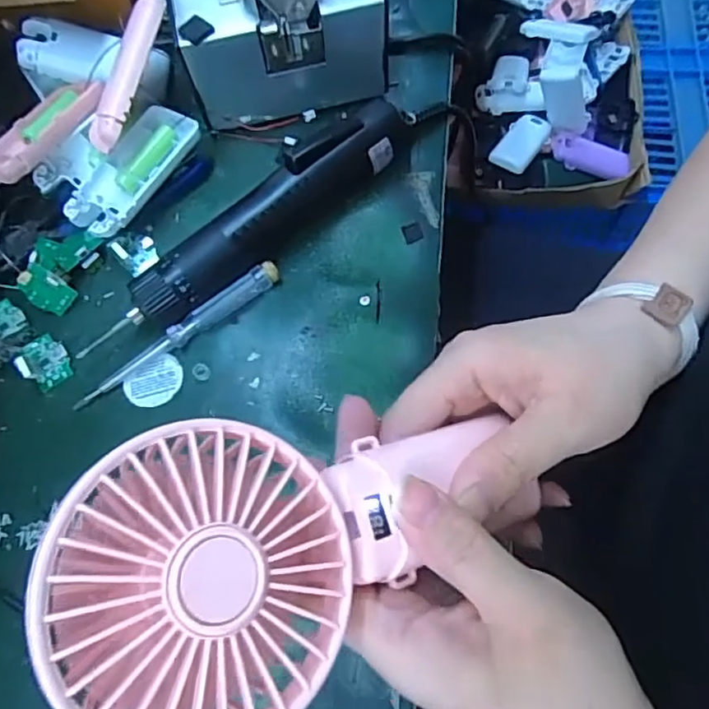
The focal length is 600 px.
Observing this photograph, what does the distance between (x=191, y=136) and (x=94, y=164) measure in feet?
0.217

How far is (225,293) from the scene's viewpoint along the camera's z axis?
355mm

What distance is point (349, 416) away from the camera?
0.239m

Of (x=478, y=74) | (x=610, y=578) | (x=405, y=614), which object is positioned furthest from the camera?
(x=478, y=74)

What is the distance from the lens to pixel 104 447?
339 mm

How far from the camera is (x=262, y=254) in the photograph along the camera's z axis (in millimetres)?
362

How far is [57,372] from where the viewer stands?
0.353 metres

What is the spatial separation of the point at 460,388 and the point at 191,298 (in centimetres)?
17.8

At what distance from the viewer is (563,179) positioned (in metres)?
0.688

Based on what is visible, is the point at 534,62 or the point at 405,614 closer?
the point at 405,614

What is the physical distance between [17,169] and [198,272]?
0.124 meters

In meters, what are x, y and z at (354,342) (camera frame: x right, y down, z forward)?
(0.000, -0.008, 0.355)

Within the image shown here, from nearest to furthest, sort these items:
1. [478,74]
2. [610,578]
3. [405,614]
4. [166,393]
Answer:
1. [405,614]
2. [610,578]
3. [166,393]
4. [478,74]

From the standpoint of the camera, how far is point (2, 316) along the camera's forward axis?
361 millimetres

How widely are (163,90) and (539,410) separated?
33.8 centimetres

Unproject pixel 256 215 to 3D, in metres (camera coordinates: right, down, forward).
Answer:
(-0.057, -0.082, 0.344)

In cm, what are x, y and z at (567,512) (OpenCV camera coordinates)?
(9.1, 6.7, 25.7)

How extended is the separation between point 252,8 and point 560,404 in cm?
27.7

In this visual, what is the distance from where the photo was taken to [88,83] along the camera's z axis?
38.5 cm

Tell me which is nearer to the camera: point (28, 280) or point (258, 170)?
point (28, 280)

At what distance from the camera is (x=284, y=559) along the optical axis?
0.178m

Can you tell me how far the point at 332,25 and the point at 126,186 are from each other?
15.9 centimetres

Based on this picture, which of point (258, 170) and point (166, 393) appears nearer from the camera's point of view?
point (166, 393)
